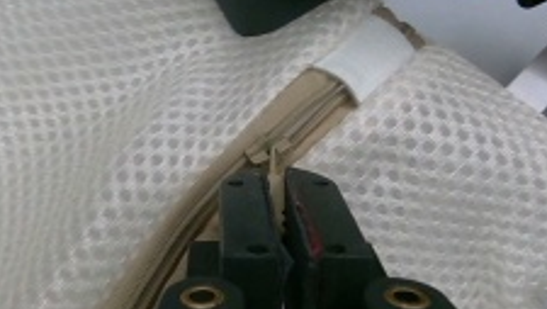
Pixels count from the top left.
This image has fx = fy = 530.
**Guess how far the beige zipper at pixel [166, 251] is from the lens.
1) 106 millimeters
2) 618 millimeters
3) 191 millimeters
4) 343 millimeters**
1)

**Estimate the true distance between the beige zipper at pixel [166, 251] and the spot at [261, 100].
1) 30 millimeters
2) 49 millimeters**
2)

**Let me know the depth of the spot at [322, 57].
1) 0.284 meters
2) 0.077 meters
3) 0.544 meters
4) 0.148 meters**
4)

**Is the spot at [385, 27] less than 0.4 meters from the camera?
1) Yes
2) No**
1)

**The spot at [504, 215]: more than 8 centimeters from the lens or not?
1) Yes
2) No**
1)

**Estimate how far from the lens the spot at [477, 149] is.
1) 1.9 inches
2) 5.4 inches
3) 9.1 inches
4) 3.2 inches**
2)

